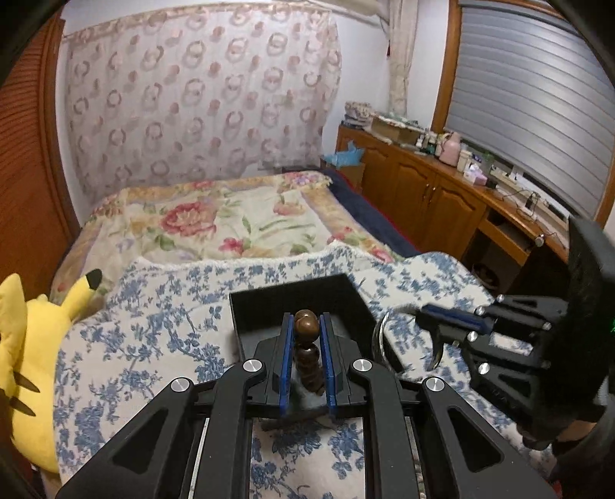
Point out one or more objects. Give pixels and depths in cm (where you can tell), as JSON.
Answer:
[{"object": "open black box", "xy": [265, 307], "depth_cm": 24.4}, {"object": "brown wooden bead bracelet", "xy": [306, 347]}, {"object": "yellow plush toy", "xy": [27, 346]}, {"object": "flowered bedspread", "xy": [231, 219], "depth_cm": 93.4}]

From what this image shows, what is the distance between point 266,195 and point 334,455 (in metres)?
1.102

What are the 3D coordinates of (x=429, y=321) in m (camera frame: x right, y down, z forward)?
(0.092, 0.045, 0.157)

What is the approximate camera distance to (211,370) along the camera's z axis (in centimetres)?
21.0

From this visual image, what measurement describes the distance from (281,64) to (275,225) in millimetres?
1475

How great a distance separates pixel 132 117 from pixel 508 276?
276.5cm

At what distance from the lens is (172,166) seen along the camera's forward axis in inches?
61.62

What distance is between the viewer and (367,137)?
1669 millimetres

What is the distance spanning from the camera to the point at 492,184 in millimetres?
1146

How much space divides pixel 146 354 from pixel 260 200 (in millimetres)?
955

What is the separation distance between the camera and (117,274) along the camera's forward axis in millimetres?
579

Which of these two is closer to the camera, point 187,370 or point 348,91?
point 187,370

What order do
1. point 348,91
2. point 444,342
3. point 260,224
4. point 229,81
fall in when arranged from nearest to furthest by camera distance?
point 444,342
point 260,224
point 229,81
point 348,91

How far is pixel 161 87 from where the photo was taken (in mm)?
1124

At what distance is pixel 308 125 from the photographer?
1.802 m

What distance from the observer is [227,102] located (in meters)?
1.446

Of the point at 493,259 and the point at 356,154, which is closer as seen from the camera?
the point at 493,259

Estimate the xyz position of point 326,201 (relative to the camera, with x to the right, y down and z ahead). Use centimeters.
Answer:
(9.4, -29.1, 112.7)
